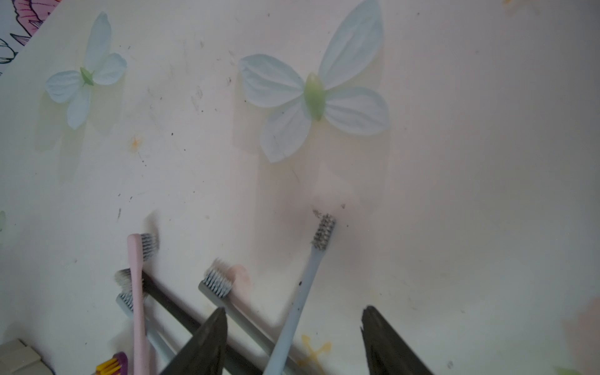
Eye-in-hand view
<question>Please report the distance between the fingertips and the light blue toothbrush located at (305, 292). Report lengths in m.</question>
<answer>Distance is 0.041 m.</answer>
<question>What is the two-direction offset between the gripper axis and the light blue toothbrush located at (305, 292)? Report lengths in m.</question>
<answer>Move the gripper 0.006 m right and 0.024 m down.</answer>
